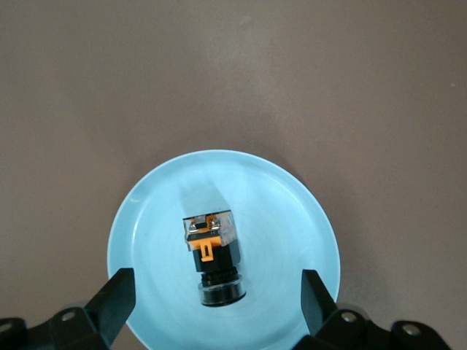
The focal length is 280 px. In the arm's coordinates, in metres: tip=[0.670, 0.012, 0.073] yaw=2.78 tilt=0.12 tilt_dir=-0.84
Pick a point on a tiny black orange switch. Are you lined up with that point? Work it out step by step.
Tiny black orange switch: pixel (212, 257)
Where the gripper would land: (227, 262)
Gap right in the picture ≈ -0.010 m
Gap up in the picture ≈ 0.005 m
Picture right, in the arm's axes = (cos(yaw), sin(yaw)) = (cos(2.78), sin(2.78)) = (-0.935, 0.354)
Picture up, in the arm's axes = (-sin(yaw), cos(yaw)) = (-0.354, -0.935)
Move = gap right × picture right + gap up × picture up = -0.010 × (-0.935, 0.354) + 0.005 × (-0.354, -0.935) = (0.008, -0.008) m
Goal = tip + move = (0.670, 0.012) + (0.008, -0.008) = (0.678, 0.004) m
Length of the move = √(0.008² + (-0.008)²) = 0.011 m
Lined up (within 0.02 m)? 0.011 < 0.02, so yes
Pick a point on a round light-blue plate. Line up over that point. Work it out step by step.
Round light-blue plate: pixel (147, 219)
Where the gripper would land: (227, 262)
Gap right in the picture ≈ -0.074 m
Gap up in the picture ≈ 0.026 m
Picture right, in the arm's axes = (cos(yaw), sin(yaw)) = (cos(2.78), sin(2.78)) = (-0.935, 0.354)
Picture up, in the arm's axes = (-sin(yaw), cos(yaw)) = (-0.354, -0.935)
Move = gap right × picture right + gap up × picture up = -0.074 × (-0.935, 0.354) + 0.026 × (-0.354, -0.935) = (0.060, -0.051) m
Goal = tip + move = (0.670, 0.012) + (0.060, -0.051) = (0.730, -0.039) m
Length of the move = √(0.060² + (-0.051)²) = 0.079 m
Lined up before the move (within 0.02 m)? 0.079 ≥ 0.02, so no
